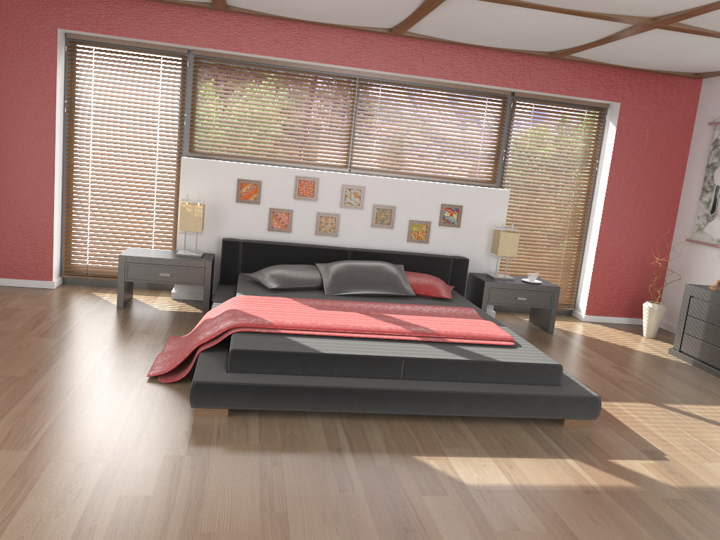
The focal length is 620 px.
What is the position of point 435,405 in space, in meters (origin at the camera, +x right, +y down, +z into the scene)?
(0.39, 0.70, 3.24)

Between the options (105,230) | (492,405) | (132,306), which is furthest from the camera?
(105,230)

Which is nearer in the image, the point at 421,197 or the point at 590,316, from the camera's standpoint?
the point at 421,197

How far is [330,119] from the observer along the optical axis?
5.58 metres

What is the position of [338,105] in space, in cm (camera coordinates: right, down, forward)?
(-19, -146, 555)

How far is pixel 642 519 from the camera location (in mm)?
2541

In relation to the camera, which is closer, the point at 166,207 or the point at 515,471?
the point at 515,471

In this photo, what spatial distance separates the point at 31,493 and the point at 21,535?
0.87 ft

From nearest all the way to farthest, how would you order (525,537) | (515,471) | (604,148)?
1. (525,537)
2. (515,471)
3. (604,148)

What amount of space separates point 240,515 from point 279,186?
3460 millimetres

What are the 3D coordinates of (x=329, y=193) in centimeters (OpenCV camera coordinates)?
(-27, -67, 541)

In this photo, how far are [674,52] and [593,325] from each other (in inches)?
101

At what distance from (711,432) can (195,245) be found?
3851 millimetres

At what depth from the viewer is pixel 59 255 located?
5.39 m

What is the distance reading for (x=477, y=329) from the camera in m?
3.90

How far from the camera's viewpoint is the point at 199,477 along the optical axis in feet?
8.22

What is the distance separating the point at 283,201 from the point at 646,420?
324 centimetres

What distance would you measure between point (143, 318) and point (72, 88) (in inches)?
82.8

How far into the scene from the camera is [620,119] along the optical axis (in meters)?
5.83

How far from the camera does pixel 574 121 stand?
5955 mm

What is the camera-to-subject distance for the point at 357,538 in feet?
7.26

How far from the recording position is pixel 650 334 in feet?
18.7

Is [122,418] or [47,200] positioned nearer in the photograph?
[122,418]
